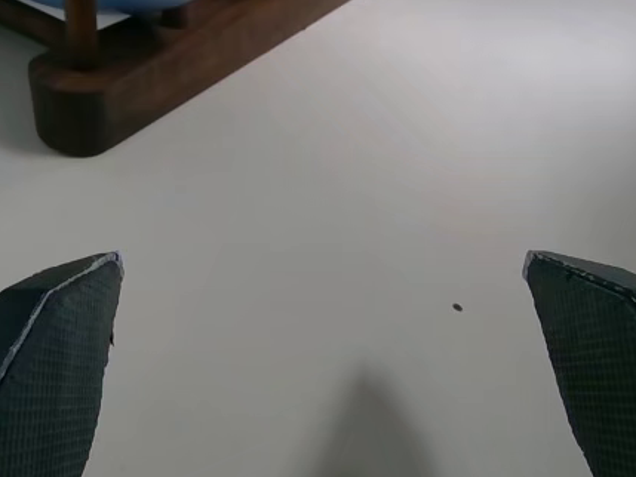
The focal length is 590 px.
> Quick check: how far is the spot at pixel <452, 163> from the rack at pixel <196, 34> (inches)? Digits only.
3.5
> What's the camera's distance to the rack at pixel <196, 34> (inches)? Digits only.
7.0
> quick q: the spot at pixel <452, 163> under 4 inches from the cam? Reply YES or NO.
NO
> I want to know how far the spot at pixel <618, 305> is from the camera. Give it in inches. Digits only.
3.1
> Which is farther from the spot the photo was taken from, the spot at pixel <58, 402> or the spot at pixel <224, 424>?
spot at pixel <224, 424>
> How far away does the spot at pixel <215, 21> sit from the point where this was shot (inches)? Digits only.
7.4
> The spot at pixel <58, 215> and the spot at pixel <334, 91>: which one is nearer to the camera?
spot at pixel <58, 215>
